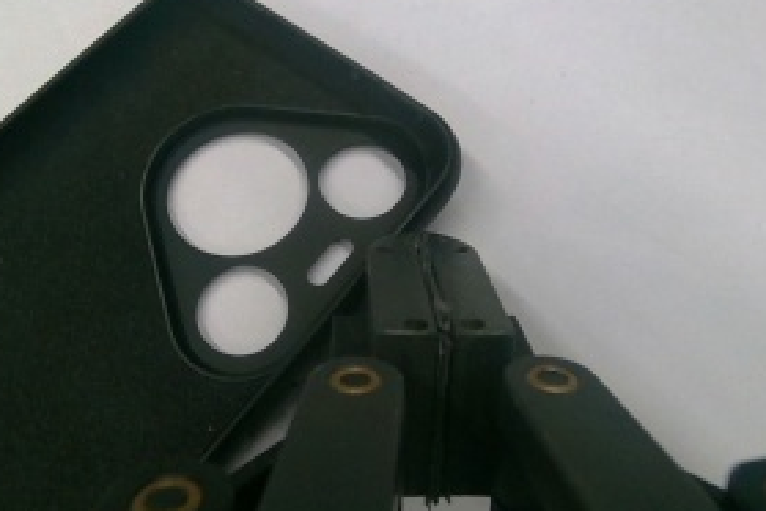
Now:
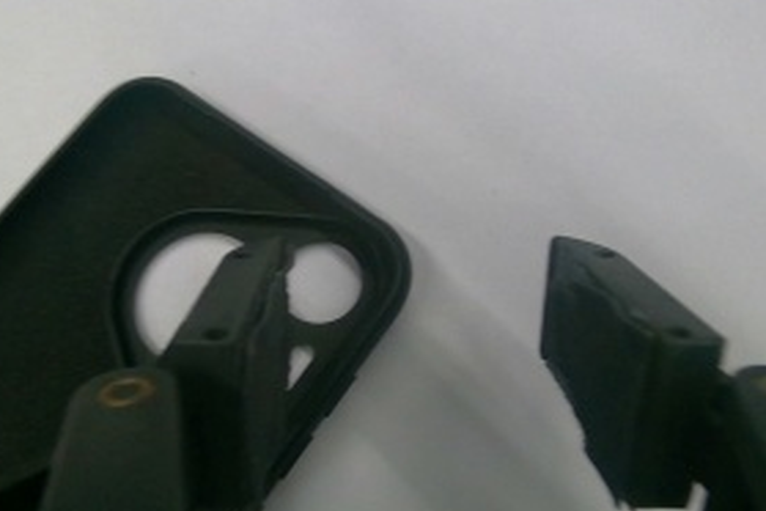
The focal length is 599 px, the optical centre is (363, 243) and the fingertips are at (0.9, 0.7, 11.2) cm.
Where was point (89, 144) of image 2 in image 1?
[132, 37]
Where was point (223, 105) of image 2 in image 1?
[273, 8]
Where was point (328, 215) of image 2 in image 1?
[376, 115]
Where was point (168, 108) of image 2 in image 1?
[219, 7]
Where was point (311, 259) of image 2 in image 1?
[354, 160]
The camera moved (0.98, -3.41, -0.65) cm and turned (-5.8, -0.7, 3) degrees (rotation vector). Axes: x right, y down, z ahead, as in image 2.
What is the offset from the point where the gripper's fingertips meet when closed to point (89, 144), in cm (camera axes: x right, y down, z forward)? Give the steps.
Same point in image 1: (132, 37)
Lens distortion: small
Corrected for the turn = (132, 37) rotated by (5.8, 0.7, -3) degrees = (119, -19)
Disparity in y = -19 − 144 = -163 px
Pixels from centre = -19 − 243 = -262 px
Depth = (focal length × move down − pixels from centre × move ahead) / disparity = (599 × (-3.41) − (-262) × (-0.65)) / (-163) = (-2042.59 − 170.3) / (-163) = -2212.89 / (-163) = 13.6 cm
Right of the camera = (x − centre x) × depth / focal length = (89 − 363) × 13.6 / 599 = -6.2 cm
Down from the camera = (y − centre y) × depth / focal length = (144 − 243) × 13.6 / 599 = -2.2 cm
Offset = (right, down, depth) − fingertips = (-6.2, -2.2, 13.6) − (0.9, 0.7, 11.2) = (-7.1, -2.9, 2.4) cm
Between the fingers? no
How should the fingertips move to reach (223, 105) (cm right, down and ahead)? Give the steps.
Same point in image 1: (273, 8)
Lens distortion: small
Corrected for the turn = (273, 8) rotated by (5.8, 0.7, -3) degrees = (262, -59)
Disparity in y = -59 − 105 = -164 px
Pixels from centre = -59 − 243 = -302 px
Depth = (focal length × move down − pixels from centre × move ahead) / disparity = (599 × (-3.41) − (-302) × (-0.65)) / (-164) = (-2042.59 − 196.3) / (-164) = -2238.89 / (-164) = 13.7 cm
Right of the camera = (x − centre x) × depth / focal length = (223 − 363) × 13.7 / 599 = -3.2 cm
Down from the camera = (y − centre y) × depth / focal length = (105 − 243) × 13.7 / 599 = -3.2 cm
Offset = (right, down, depth) − fingertips = (-3.2, -3.2, 13.7) − (0.9, 0.7, 11.2) = (-4.1, -3.9, 2.5) cm
Between the fingers? no
